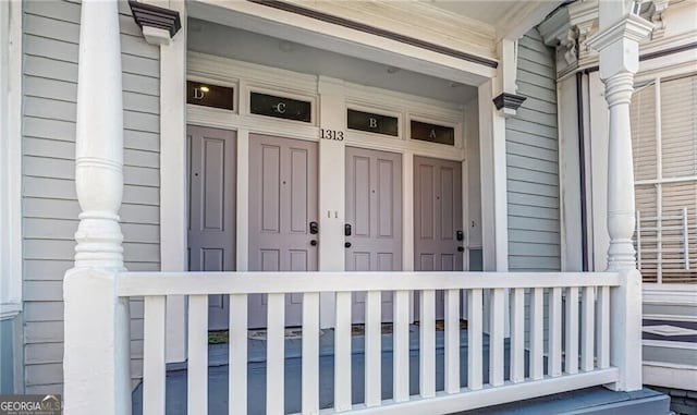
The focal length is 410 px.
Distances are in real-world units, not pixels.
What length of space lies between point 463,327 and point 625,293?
187 centimetres

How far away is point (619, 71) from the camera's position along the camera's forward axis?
2.21 meters

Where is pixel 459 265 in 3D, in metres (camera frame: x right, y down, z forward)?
(1.21, 0.63, 4.52)

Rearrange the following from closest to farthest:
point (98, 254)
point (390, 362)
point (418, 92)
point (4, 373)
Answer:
point (98, 254), point (4, 373), point (390, 362), point (418, 92)

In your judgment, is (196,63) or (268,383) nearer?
(268,383)

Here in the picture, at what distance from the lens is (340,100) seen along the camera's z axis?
3.92m

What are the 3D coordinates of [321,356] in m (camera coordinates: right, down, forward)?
(-0.18, 0.98, 2.72)

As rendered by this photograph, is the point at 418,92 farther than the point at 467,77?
Yes

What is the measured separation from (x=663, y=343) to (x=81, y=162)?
363 cm

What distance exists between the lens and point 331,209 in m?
3.86

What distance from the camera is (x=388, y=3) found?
2.98 m

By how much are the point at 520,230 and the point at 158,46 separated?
123 inches

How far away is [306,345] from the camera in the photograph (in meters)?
1.55

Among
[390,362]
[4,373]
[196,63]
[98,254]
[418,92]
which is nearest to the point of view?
[98,254]

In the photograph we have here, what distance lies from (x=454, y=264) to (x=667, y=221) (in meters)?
1.92

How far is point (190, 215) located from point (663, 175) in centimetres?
375

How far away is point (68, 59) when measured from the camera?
2.31 metres

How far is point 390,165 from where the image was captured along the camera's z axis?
4242mm

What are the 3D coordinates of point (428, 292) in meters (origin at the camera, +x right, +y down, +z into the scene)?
(0.34, 0.36, 1.74)

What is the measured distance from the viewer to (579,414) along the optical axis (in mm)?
1925

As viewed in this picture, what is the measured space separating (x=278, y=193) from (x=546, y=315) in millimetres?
2749

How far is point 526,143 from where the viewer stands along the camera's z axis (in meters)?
3.69
